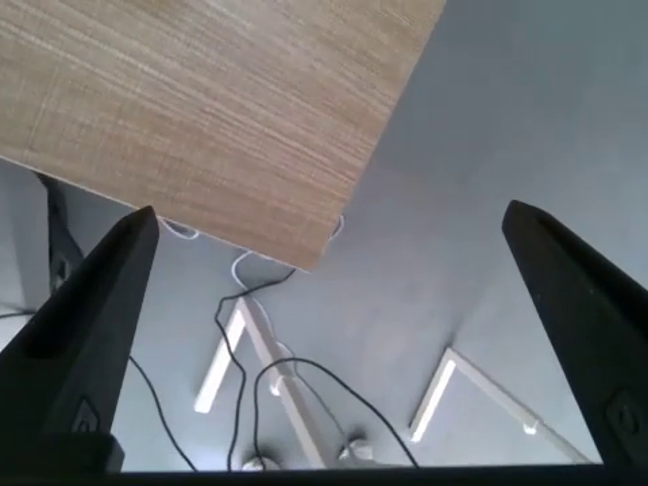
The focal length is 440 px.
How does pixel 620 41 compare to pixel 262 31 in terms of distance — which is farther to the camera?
pixel 620 41

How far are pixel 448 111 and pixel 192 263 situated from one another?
0.79 meters

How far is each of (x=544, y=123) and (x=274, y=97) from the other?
126.2 centimetres

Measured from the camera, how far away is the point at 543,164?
1.36 meters

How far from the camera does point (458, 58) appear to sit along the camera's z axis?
1.17m

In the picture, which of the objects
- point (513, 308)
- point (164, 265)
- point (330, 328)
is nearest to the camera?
point (164, 265)

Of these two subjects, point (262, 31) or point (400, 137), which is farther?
point (400, 137)

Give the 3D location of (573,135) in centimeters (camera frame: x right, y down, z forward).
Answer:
(74.5, -32.3, 136.8)

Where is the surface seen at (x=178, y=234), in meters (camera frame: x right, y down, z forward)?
(-0.349, -0.022, 1.041)

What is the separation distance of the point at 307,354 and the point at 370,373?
0.23 metres

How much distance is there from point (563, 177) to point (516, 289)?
381 millimetres

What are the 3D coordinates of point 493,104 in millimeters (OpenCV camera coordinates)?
(463, -381, 1239)

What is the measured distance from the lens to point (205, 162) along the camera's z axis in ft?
0.90

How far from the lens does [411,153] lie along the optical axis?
119.7 centimetres

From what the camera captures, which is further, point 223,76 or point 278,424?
point 278,424

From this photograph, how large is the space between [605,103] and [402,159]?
2.269 ft

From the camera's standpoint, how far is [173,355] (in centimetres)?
115.3

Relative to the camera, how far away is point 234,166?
0.28 metres

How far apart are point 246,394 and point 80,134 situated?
114.2 cm

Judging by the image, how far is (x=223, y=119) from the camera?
0.27 metres

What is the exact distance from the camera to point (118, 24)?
232 millimetres

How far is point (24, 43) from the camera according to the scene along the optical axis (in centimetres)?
21.8

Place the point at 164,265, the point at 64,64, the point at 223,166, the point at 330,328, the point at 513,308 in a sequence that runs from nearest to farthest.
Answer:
the point at 64,64 < the point at 223,166 < the point at 164,265 < the point at 330,328 < the point at 513,308
